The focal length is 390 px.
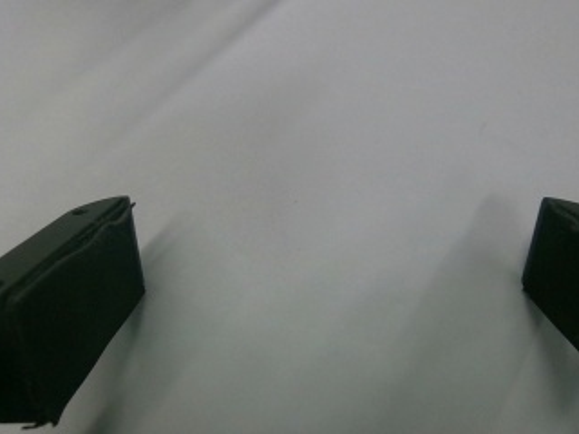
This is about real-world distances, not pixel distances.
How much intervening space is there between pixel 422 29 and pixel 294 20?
43 mm

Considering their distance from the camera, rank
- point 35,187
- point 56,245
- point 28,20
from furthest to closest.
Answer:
1. point 28,20
2. point 35,187
3. point 56,245

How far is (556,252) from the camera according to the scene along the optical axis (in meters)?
0.075

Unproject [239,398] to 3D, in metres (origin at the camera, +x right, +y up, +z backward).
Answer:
(-0.011, -0.040, -0.086)

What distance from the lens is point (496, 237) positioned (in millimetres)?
98

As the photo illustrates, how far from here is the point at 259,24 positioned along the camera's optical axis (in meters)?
0.131

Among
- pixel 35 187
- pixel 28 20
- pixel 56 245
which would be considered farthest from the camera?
pixel 28 20

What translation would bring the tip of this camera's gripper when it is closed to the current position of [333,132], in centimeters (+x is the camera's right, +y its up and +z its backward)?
(-0.3, 3.1, -0.1)

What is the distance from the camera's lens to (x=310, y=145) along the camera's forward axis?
0.111 m

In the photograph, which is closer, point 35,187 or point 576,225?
point 576,225

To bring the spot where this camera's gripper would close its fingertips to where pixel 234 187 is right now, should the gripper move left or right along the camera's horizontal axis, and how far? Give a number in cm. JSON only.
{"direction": "left", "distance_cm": 3.0}

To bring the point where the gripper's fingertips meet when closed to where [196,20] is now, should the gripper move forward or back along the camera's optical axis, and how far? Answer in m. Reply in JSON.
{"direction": "forward", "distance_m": 0.020}

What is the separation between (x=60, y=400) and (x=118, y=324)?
17 millimetres

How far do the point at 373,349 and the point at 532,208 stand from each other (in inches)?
2.26

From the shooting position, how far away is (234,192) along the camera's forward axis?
0.106 m

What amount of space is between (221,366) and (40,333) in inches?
1.60

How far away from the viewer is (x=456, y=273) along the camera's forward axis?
0.311 feet

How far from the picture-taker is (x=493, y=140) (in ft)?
0.361

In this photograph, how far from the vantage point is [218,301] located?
9.4 cm

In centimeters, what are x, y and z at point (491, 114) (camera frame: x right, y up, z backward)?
(6.0, 3.0, -11.4)

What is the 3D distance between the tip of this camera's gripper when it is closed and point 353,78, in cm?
5.0

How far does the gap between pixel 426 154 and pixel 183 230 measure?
0.069m

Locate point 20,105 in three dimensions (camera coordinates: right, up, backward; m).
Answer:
(-0.080, 0.033, -0.119)

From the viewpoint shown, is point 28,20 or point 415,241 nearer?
point 415,241

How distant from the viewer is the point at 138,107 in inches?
4.64

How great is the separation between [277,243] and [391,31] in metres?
0.083

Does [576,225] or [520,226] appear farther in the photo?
[520,226]
